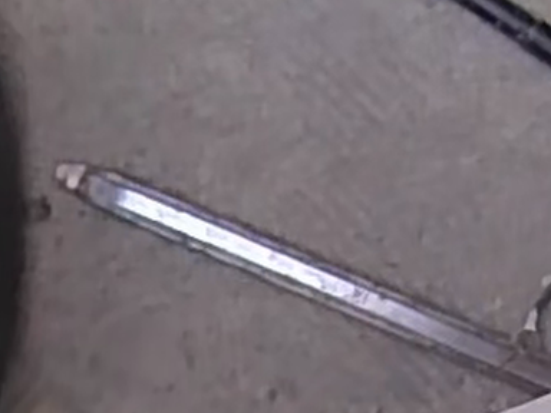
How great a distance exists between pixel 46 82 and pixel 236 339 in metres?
0.146

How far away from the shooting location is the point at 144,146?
0.538 meters

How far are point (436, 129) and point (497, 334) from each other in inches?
3.88

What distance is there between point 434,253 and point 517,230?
0.040 m

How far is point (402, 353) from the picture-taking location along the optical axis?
0.527 m

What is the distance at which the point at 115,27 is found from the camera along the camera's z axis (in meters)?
0.539

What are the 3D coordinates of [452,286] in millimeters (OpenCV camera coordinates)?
(82, 37, 525)

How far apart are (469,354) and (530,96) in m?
0.123

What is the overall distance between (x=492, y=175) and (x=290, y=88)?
10.2 centimetres

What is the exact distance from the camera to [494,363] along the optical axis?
518 millimetres

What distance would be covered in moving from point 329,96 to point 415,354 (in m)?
0.125

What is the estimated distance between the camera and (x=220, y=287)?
533mm

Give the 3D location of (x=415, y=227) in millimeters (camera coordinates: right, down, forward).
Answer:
(65, 10, 527)

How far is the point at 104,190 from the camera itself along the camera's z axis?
538mm

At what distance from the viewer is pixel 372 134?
527 millimetres

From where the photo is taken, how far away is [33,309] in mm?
544

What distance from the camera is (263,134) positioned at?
531mm

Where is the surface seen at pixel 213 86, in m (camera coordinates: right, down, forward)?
(-0.028, -0.055, 0.534)
